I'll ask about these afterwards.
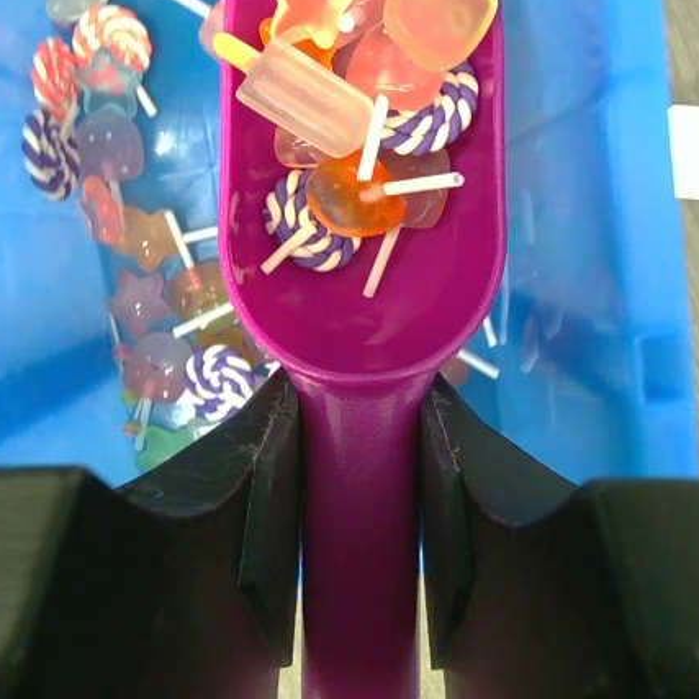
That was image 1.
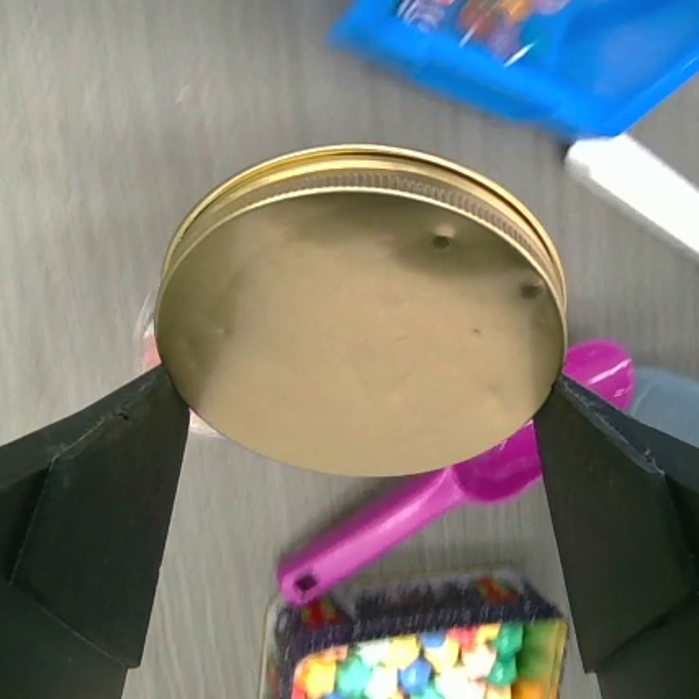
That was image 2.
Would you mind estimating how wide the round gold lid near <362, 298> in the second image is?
7.7 centimetres.

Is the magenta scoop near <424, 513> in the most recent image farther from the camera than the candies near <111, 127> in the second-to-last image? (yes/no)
Yes.

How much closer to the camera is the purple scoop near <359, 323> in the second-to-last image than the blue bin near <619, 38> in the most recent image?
19.3 centimetres.

